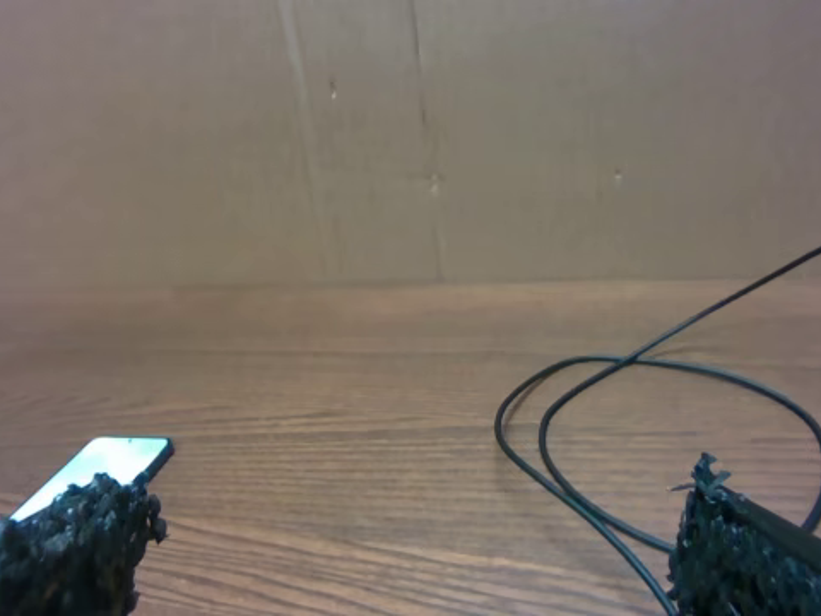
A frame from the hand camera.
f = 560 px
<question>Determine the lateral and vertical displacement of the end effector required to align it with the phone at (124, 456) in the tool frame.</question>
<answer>223 mm left, then 205 mm down</answer>
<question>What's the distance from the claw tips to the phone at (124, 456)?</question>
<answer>398 mm</answer>
